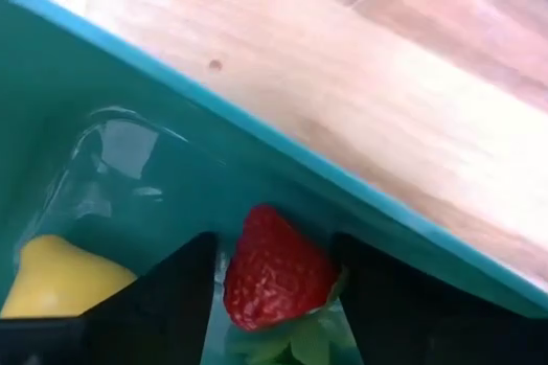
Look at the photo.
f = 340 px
Sweeping the gripper from the image's left edge toward its right edge, which object does it meet first, the yellow lemon at column 67, row 278 or the red strawberry at column 280, row 272?

The yellow lemon

If a laser pointer's dot moved from the red strawberry at column 280, row 272 to the yellow lemon at column 67, row 278 on a screen displaying this picture, would it travel left or right?

Left

